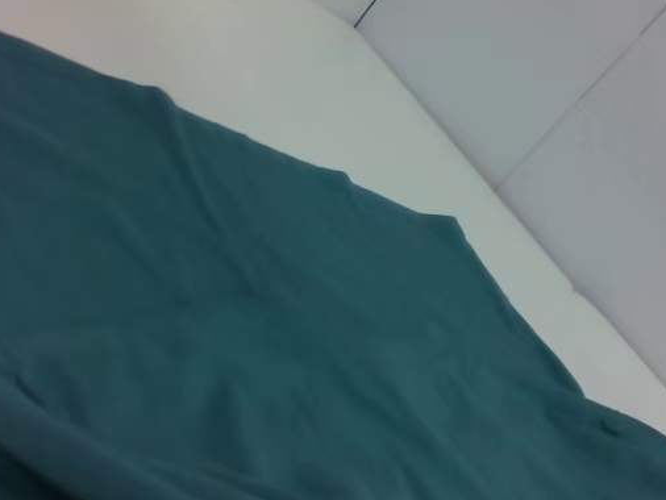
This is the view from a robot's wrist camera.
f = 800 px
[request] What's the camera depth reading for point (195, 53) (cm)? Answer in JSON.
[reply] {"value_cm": 66.6}
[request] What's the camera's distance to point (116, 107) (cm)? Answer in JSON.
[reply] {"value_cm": 47.9}
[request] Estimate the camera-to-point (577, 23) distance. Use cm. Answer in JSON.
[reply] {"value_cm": 105.6}
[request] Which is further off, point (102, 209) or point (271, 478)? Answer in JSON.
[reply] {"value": "point (102, 209)"}
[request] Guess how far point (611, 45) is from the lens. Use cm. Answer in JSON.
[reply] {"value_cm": 102.1}
